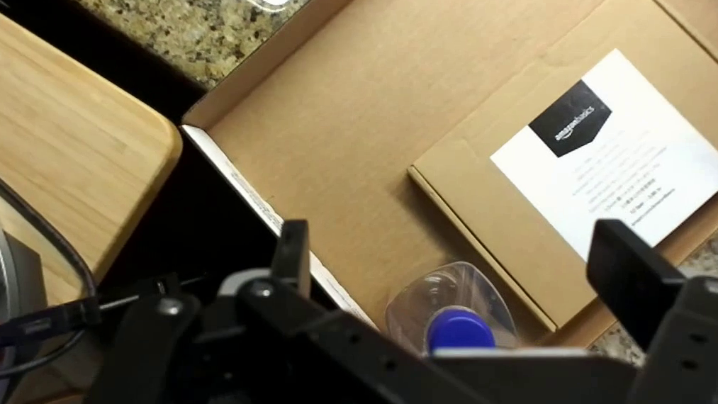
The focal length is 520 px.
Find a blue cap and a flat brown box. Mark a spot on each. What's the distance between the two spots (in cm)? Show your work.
Blue cap: at (462, 330), depth ≈ 23.5 cm
Flat brown box: at (501, 233), depth ≈ 38.8 cm
Offset across the image ≈ 6.8 cm
Depth offset = 38.8 − 23.5 = 15.3 cm
Straight-line distance = √(offset across the image² + depth offset²) = √(6.8² + 15.3²) = 16.7 cm
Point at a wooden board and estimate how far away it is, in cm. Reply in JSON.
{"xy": [63, 111], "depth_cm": 34.1}
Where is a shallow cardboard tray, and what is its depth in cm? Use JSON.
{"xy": [324, 119], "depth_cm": 43.4}
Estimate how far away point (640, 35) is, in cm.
39.6
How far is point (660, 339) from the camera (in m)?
0.091
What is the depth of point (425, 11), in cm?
43.5
